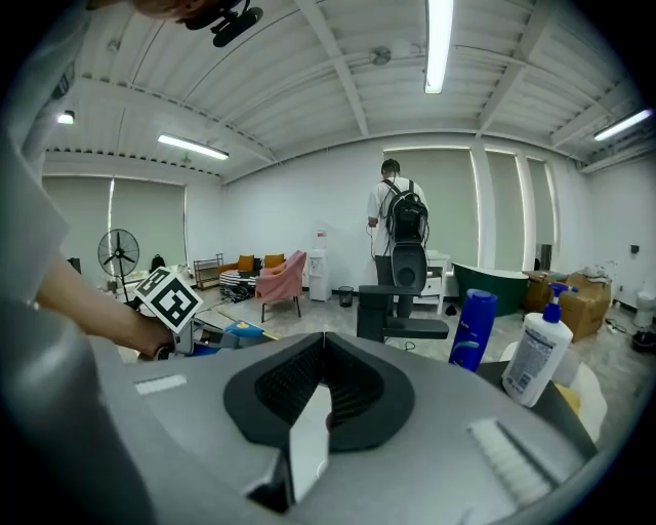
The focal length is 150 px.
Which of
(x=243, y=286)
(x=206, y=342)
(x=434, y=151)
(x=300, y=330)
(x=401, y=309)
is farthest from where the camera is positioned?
(x=243, y=286)

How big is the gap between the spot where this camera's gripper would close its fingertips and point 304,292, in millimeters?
2864

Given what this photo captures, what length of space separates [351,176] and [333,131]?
825 mm

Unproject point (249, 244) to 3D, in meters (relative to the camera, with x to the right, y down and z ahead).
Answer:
(-1.728, -0.304, 3.374)

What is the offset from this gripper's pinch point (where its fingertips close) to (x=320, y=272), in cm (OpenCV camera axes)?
(-6.0, 17.3, 229.7)

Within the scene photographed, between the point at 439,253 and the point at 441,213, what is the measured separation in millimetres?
666

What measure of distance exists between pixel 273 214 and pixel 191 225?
2045 mm

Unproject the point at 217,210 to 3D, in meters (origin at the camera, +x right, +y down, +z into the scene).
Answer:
(-2.763, -1.218, 3.476)

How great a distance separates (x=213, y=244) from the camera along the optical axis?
344.7cm

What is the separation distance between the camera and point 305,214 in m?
2.775

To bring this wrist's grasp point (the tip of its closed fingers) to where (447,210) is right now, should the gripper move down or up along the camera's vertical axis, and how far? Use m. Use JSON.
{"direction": "up", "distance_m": 0.783}

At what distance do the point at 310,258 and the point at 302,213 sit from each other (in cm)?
91.8

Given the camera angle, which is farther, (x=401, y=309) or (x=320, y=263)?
(x=320, y=263)

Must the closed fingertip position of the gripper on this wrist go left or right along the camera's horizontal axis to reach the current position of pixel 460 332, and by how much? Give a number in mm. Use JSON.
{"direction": "right", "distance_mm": 217}

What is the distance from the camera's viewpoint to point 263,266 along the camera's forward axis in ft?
10.302

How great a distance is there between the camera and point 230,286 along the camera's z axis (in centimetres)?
283.0

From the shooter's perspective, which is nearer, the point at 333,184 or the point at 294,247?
the point at 333,184

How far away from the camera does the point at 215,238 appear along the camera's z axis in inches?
137.20

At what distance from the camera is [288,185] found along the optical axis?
9.349ft

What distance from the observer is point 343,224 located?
8.321 feet

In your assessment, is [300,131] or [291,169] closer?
[300,131]

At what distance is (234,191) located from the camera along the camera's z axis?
343.7 cm

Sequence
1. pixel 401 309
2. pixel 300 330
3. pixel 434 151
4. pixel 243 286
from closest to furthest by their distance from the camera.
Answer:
pixel 401 309 → pixel 300 330 → pixel 434 151 → pixel 243 286

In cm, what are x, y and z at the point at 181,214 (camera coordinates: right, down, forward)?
(-330.4, -99.5, 277.9)

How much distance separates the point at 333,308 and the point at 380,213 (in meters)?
1.482

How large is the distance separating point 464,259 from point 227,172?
5.270 m

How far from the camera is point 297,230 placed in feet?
9.423
